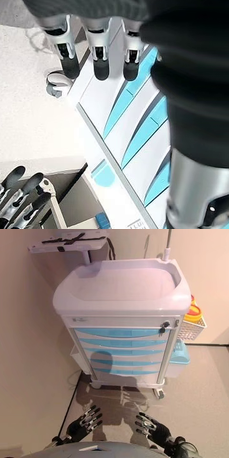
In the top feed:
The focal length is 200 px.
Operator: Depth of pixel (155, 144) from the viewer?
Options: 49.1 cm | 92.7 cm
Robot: 49.1 cm
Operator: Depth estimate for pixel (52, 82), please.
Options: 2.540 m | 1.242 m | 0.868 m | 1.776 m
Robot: 0.868 m
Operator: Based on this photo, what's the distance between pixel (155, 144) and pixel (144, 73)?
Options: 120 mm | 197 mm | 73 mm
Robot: 197 mm
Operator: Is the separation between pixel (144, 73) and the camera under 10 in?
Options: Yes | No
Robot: No
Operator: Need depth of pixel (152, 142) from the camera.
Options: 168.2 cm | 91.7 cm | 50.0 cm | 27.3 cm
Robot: 50.0 cm
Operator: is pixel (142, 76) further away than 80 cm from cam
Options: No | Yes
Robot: No
